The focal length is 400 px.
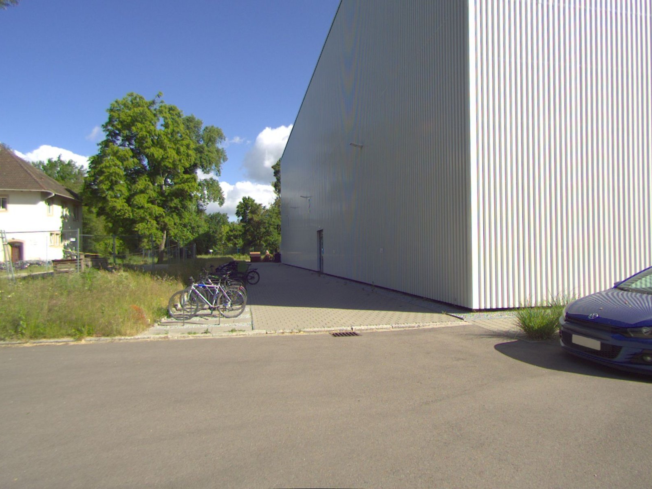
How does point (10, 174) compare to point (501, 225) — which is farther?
point (10, 174)

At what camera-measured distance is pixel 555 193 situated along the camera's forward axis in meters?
9.92

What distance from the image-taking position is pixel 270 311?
9776mm

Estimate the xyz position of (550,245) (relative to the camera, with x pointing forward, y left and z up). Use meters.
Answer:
(9.85, -5.45, -0.04)

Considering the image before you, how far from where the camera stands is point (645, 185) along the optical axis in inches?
413

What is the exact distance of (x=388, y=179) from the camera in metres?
14.4

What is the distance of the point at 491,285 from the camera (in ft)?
31.3

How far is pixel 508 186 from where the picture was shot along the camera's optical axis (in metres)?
9.69

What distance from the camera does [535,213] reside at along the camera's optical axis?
9850 millimetres

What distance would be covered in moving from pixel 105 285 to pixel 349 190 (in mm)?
12305

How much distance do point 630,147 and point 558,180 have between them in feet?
7.57

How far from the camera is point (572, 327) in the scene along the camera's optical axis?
544cm

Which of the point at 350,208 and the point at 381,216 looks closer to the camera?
the point at 381,216

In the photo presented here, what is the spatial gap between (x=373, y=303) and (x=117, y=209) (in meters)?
36.8

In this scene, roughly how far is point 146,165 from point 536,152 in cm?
4376

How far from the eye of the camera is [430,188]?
11.2 m

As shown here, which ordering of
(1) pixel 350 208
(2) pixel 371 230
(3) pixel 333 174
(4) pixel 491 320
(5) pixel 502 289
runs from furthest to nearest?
1. (3) pixel 333 174
2. (1) pixel 350 208
3. (2) pixel 371 230
4. (5) pixel 502 289
5. (4) pixel 491 320

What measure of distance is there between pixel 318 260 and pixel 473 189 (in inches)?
796

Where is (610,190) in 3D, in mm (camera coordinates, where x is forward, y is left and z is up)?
(10270, -7179, 1296)

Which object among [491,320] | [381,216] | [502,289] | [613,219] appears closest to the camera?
[491,320]

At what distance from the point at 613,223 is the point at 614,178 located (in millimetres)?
1104

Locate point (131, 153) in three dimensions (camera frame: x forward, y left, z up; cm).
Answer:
(4690, 2290, 1034)

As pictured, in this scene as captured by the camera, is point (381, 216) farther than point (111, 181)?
No
